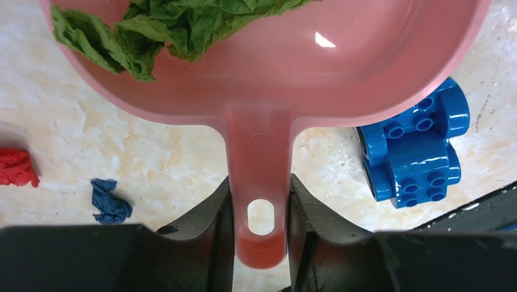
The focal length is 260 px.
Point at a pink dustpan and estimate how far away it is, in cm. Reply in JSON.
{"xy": [331, 65], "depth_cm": 12.0}
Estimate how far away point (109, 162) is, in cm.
20.5
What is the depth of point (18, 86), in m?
0.159
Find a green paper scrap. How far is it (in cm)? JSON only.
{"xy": [187, 24], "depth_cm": 9.3}
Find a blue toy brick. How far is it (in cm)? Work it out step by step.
Pixel: (411, 162)
Endpoints: (367, 180), (467, 126)
Size in the image = √((467 − 367)² + (180 − 126)²) = 114 px
Actual size ≈ 6.7 cm
Depth = focal length × actual size / size in the image = 260 × 6.7 / 114 = 15.3 cm
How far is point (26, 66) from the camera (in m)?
0.151
